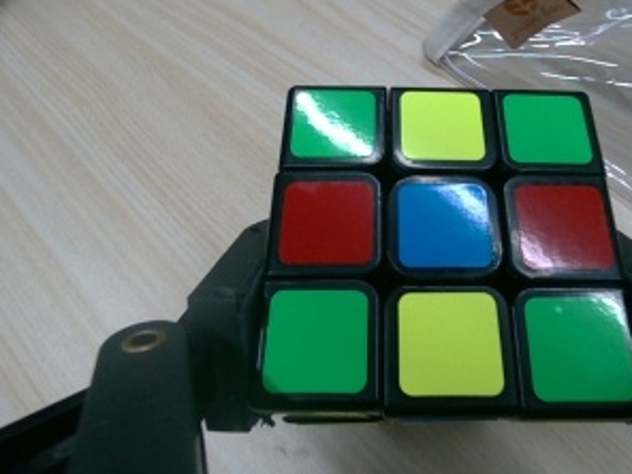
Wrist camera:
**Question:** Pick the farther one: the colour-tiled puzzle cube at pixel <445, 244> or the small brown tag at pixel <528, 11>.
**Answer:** The small brown tag is the more distant one.

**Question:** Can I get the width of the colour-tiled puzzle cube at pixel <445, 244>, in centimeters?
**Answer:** 4.8 centimeters, roughly.

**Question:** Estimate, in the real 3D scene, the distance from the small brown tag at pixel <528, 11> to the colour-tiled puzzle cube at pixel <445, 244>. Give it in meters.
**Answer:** Somewhere around 0.131 meters.

